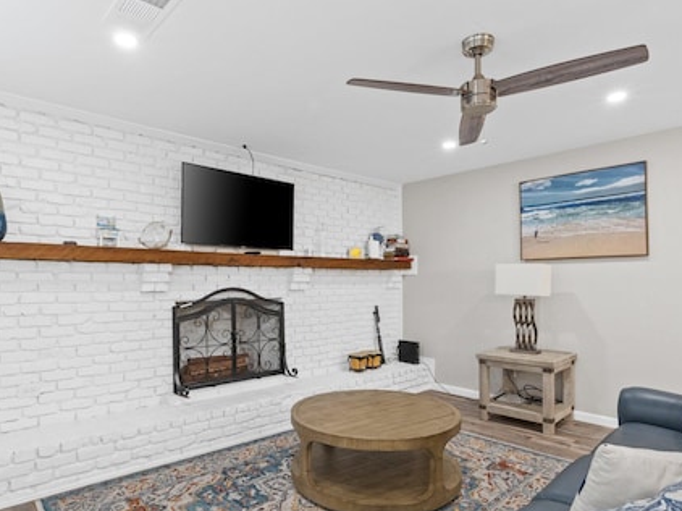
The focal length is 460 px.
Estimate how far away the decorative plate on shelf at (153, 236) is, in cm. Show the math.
Edge pixels: (139, 234), (172, 234)
Real size ≈ 24.6 cm
Apparent size = 172 - 139 = 33 px
Depth = focal length * real size / apparent size = 460 * 24.6 / 33 = 342.9 cm
